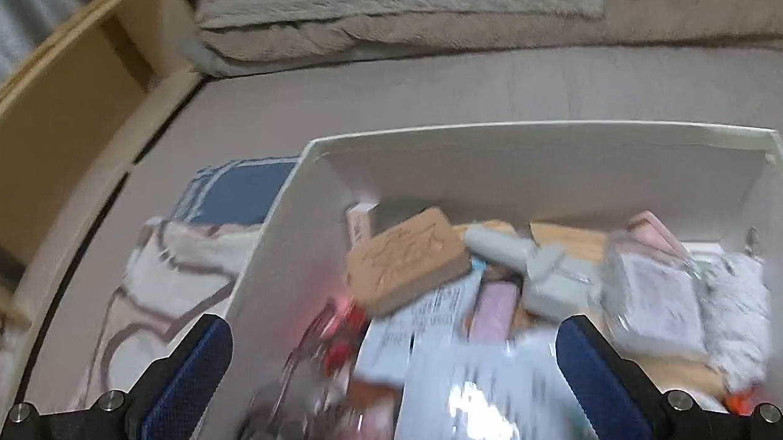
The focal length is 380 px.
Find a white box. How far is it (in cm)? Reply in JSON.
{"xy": [715, 183], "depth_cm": 17.5}
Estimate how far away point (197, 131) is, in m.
0.60
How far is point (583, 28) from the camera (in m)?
0.43
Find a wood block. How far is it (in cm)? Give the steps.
Pixel: (411, 258)
Edge pixels: (351, 290), (457, 235)
Apparent size = √((457 - 351)² + (290 - 235)²) = 119 px
Actual size ≈ 7.5 cm
Distance from the camera = focal length × actual size / apparent size = 380 × 7.5 / 119 = 23.9 cm
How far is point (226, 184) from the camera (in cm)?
45.0
